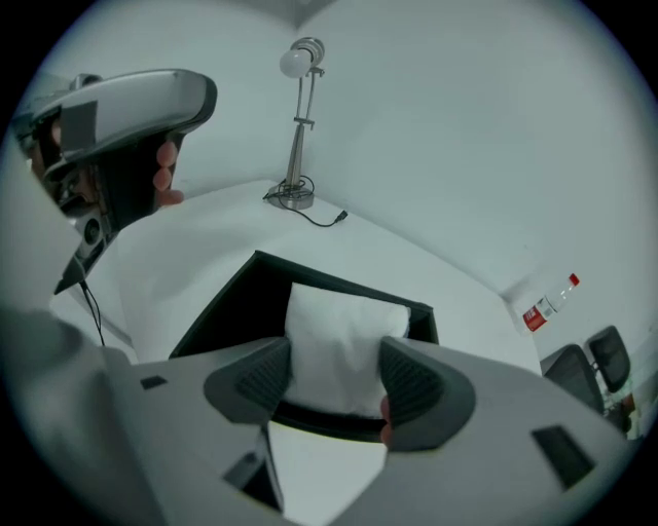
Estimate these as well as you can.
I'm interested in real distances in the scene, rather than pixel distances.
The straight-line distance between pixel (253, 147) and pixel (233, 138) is 0.09 metres.
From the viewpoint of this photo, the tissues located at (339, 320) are 0.10 metres away.
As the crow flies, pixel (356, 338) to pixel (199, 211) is 0.51 metres.
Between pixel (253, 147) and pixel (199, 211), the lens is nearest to pixel (199, 211).
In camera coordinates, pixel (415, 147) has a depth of 0.33 metres.
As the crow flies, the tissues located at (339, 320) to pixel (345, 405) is 0.06 metres.
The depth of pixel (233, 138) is 0.42 metres.
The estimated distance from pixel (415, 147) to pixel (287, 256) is 0.44 metres.
